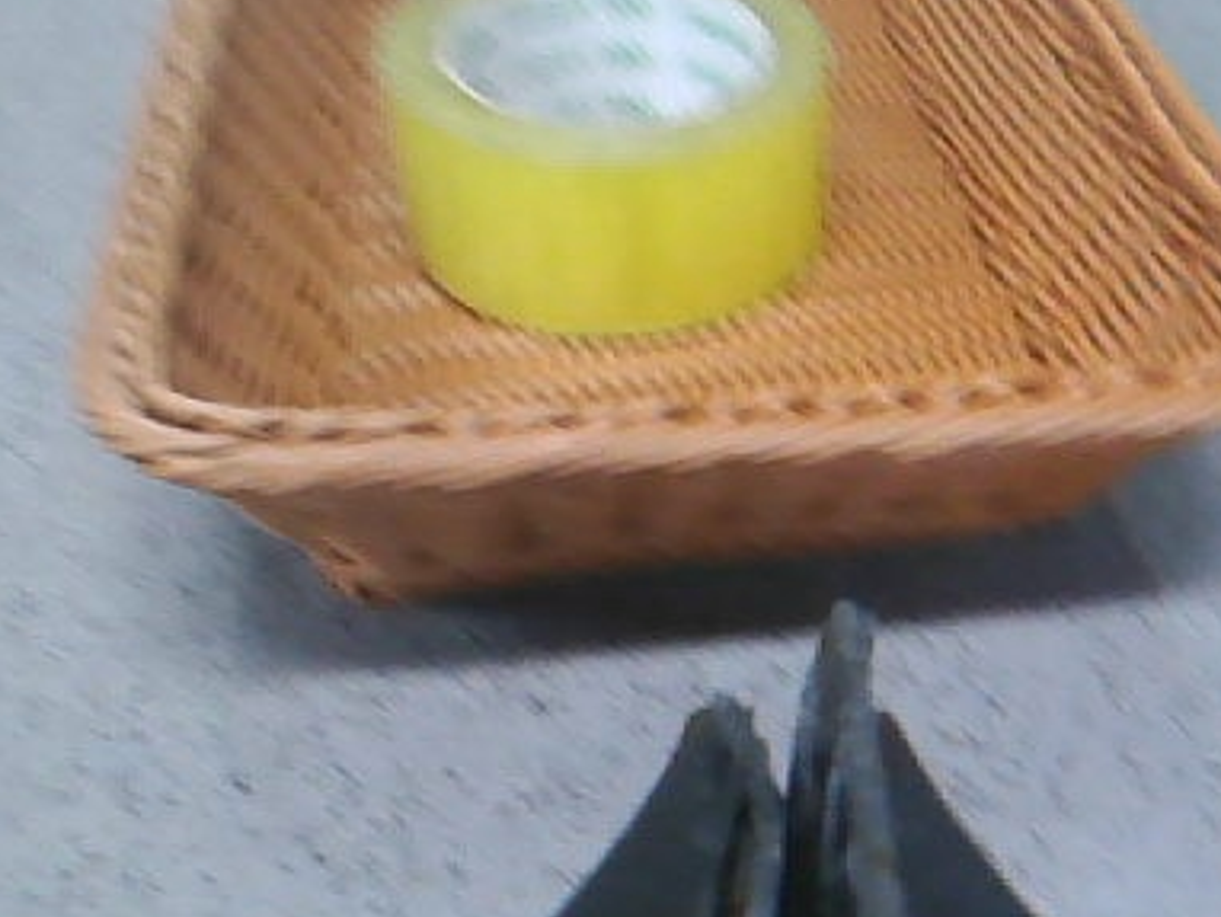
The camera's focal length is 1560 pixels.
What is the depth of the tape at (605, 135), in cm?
37.2
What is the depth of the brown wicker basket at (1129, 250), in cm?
35.3
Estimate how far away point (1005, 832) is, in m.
0.30
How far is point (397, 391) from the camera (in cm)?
36.7
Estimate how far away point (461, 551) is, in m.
0.31
